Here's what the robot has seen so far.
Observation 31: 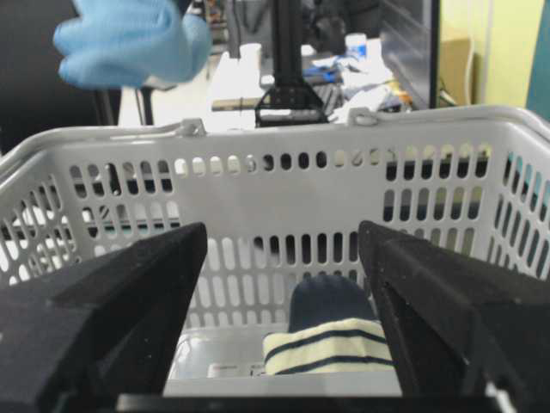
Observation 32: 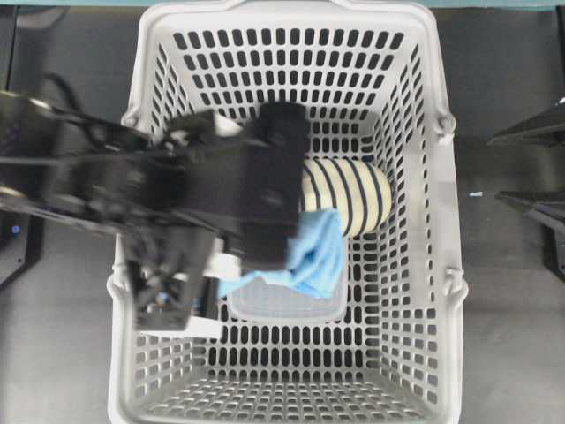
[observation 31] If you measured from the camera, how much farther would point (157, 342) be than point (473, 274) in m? 0.022 m farther.
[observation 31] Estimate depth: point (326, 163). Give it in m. 0.438 m from the camera.
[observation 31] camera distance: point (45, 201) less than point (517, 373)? no
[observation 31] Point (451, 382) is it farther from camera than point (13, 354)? yes
